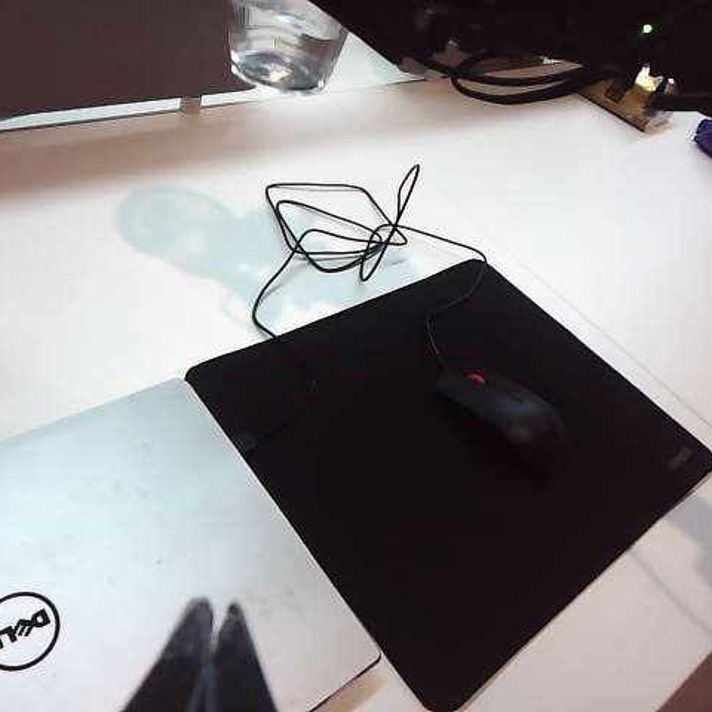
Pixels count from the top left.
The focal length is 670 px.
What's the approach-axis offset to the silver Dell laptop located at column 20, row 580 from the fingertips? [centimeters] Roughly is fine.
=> The axial distance from the jaws to the silver Dell laptop located at column 20, row 580 is 20 cm.
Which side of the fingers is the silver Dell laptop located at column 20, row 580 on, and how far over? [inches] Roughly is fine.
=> The lateral move that lines the hand up with the silver Dell laptop located at column 20, row 580 is 5 in left.
